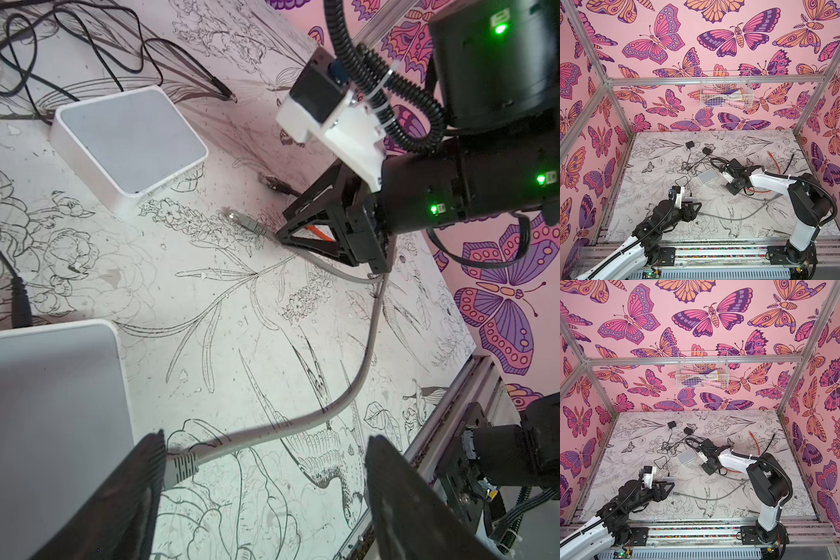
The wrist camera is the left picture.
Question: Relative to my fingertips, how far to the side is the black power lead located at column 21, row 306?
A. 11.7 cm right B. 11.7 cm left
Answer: B

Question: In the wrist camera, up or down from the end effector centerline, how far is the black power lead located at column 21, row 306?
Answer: 0.5 cm up

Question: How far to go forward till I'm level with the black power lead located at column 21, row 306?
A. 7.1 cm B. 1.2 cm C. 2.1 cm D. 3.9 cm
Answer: A

